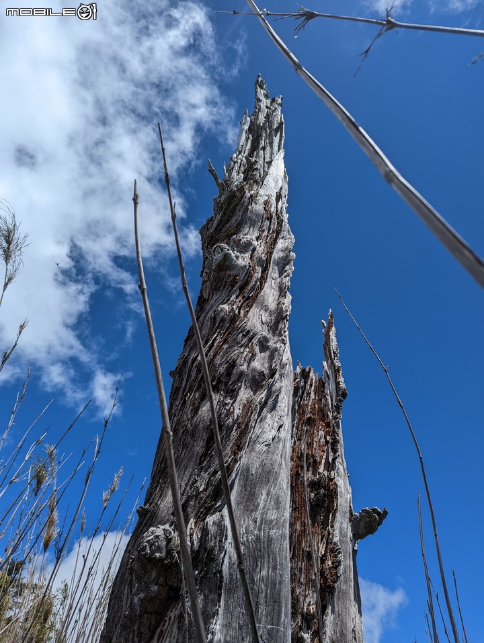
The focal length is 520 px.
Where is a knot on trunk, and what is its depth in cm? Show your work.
Pixel: (159, 561)
Opposite edges: (158, 525), (163, 594)
Size in the image = sqrt((163 - 158)**2 + (594 - 525)**2) = 69 px
Physical size ~ 22.0 cm
Distance = focal length * physical size / size in the image = 520 * 22.0 / 69 = 165.8 cm
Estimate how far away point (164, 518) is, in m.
1.87
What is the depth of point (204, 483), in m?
1.93
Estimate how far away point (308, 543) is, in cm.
202.5
